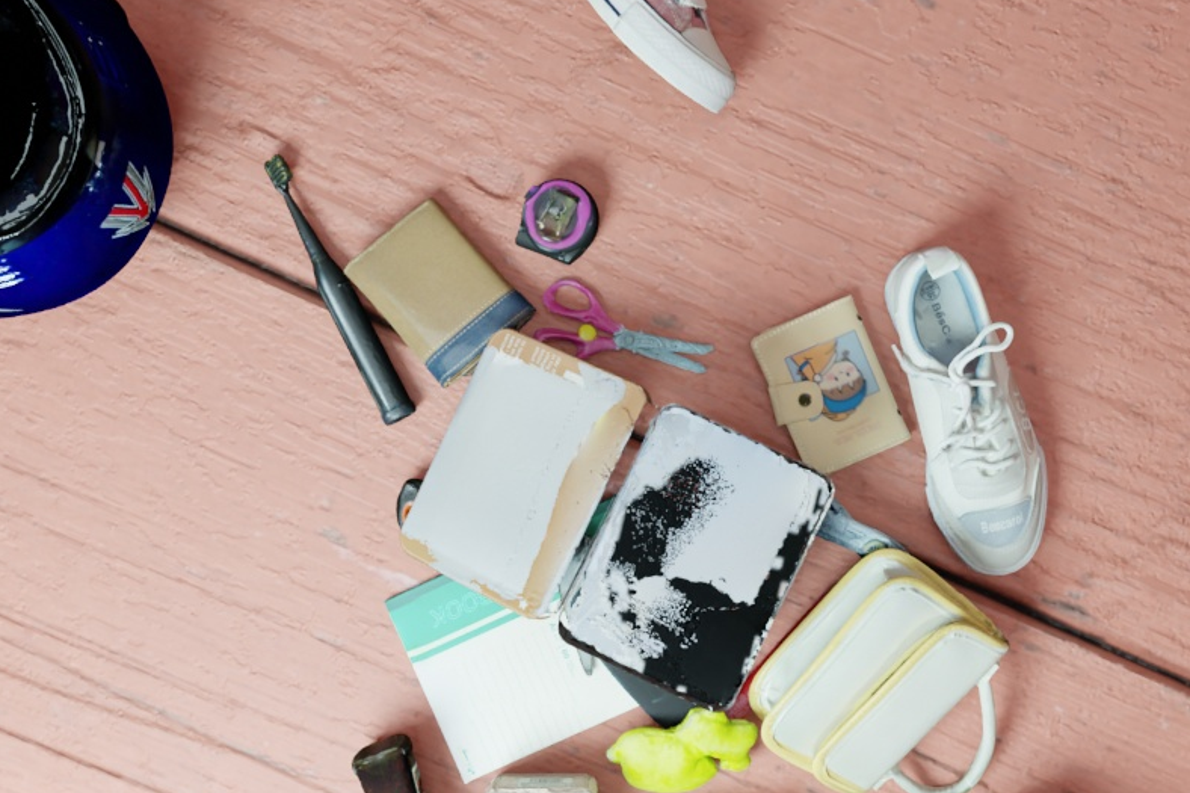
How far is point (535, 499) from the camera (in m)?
0.887
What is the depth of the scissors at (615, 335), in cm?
101.7
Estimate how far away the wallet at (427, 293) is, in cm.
100.6
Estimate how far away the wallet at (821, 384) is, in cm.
101.1
